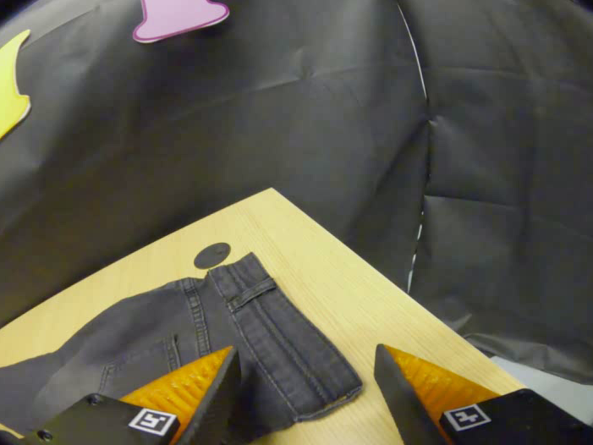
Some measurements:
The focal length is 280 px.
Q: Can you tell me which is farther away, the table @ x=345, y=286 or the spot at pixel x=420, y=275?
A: The spot at pixel x=420, y=275
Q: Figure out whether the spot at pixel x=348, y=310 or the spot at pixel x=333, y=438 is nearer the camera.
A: The spot at pixel x=333, y=438
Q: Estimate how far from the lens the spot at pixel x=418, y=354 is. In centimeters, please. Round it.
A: Around 18 cm
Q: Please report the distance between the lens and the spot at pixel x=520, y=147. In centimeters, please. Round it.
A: Around 43 cm
